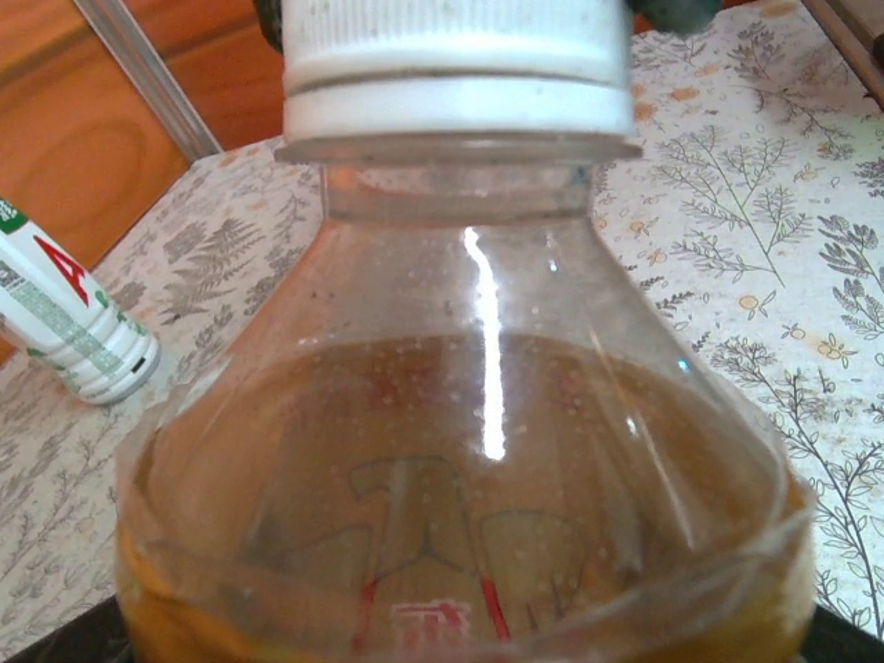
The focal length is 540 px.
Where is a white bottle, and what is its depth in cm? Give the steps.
Position in the image: (60, 316)
Edges: (19, 347), (87, 273)
Size in the image = sqrt((87 - 19)^2 + (347 - 273)^2) = 100 px
Physical size ≈ 6.2 cm
Distance = focal length * physical size / size in the image = 540 * 6.2 / 100 = 33.5 cm
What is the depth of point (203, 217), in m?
0.578
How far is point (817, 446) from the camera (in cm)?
20.1
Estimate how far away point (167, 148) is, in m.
0.750
